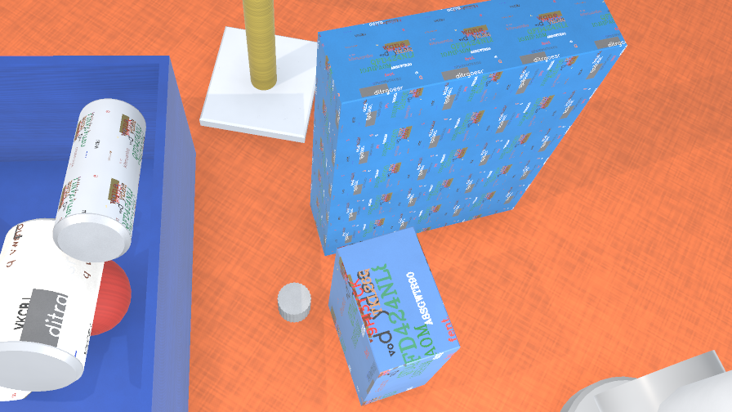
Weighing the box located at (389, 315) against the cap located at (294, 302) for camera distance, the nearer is the box.
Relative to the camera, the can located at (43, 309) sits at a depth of 48.8 centimetres.
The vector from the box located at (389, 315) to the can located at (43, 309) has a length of 24.2 centimetres.
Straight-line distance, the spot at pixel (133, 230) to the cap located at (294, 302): 17.9 centimetres.
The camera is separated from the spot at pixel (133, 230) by 69.3 centimetres.
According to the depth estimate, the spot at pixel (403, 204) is 63.7 centimetres from the camera.
